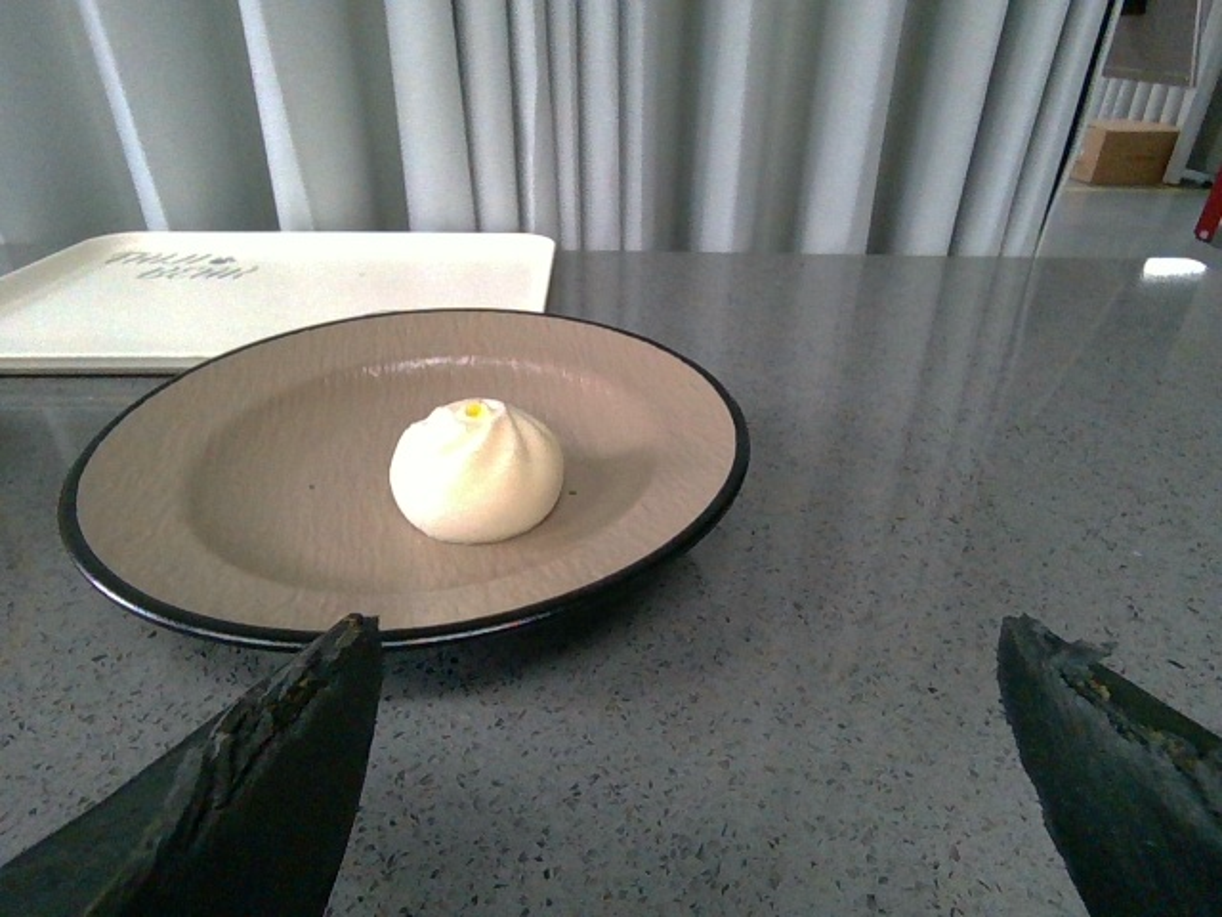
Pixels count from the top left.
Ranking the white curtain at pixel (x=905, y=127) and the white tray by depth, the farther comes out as the white curtain.
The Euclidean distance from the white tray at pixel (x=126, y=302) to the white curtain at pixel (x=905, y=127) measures 0.62 m.
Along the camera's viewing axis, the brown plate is 0.26 m out.
